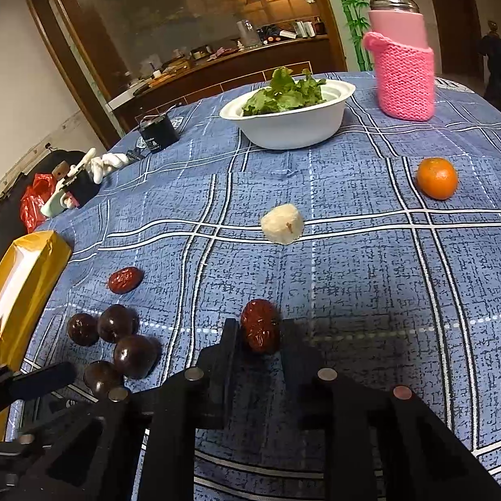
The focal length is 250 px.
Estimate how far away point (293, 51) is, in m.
0.749
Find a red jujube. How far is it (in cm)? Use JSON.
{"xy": [260, 326], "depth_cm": 11.7}
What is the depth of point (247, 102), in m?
0.254
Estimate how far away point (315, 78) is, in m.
0.387
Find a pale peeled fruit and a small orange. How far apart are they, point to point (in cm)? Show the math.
Pale peeled fruit: at (283, 224), depth ≈ 16.0 cm
Small orange: at (437, 178), depth ≈ 13.5 cm
Difference in the image plane ≈ 11.7 cm
Depth difference = 16.0 − 13.5 = 2.5 cm
Distance = √(difference in the image plane² + depth difference²) = √(11.7² + 2.5²) = 12.0 cm
